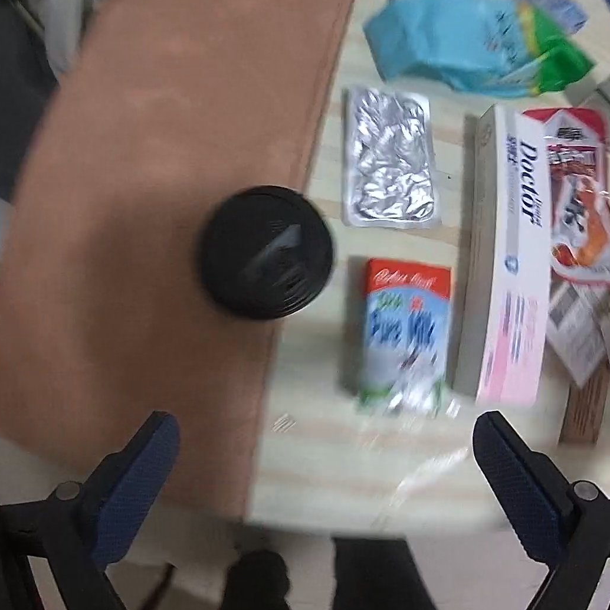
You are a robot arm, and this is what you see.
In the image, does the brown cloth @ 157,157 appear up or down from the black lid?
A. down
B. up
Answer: B
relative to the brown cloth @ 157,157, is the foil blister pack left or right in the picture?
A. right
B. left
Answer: A
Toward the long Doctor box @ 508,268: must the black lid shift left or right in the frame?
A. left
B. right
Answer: B
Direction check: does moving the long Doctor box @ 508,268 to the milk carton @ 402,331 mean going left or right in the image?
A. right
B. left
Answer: B
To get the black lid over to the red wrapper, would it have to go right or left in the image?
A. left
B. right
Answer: B
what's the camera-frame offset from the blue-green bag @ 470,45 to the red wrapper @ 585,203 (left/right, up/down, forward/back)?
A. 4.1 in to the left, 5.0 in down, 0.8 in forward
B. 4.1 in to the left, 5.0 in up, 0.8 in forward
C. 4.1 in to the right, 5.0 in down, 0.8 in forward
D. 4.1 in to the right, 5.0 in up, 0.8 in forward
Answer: C
